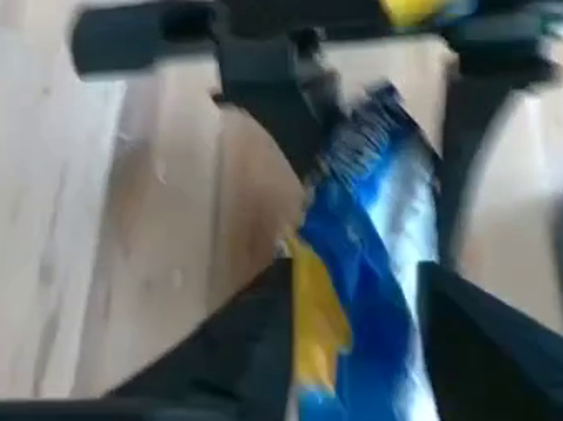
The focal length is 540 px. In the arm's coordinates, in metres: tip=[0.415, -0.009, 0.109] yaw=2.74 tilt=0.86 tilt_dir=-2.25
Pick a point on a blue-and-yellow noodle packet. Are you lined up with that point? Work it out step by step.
Blue-and-yellow noodle packet: at (362, 241)
Spot straight below the gripper: (354, 290)
Gap right in the image ≈ 0.003 m
Gap up in the image ≈ 0.011 m
Image right, in the arm's axes = (cos(yaw), sin(yaw)) = (cos(2.74), sin(2.74)) = (-0.920, 0.391)
Image up, in the arm's axes = (-sin(yaw), cos(yaw)) = (-0.391, -0.920)
Move = gap right × image right + gap up × image up = 0.003 × (-0.920, 0.391) + 0.011 × (-0.391, -0.920) = (-0.007, -0.009) m
New position = tip + move = (0.415, -0.009) + (-0.007, -0.009) = (0.408, -0.018) m
Length of the move = √((-0.007)² + (-0.009)²) = 0.011 m
Lined up (within 0.02 m)? 0.011 < 0.02, so yes
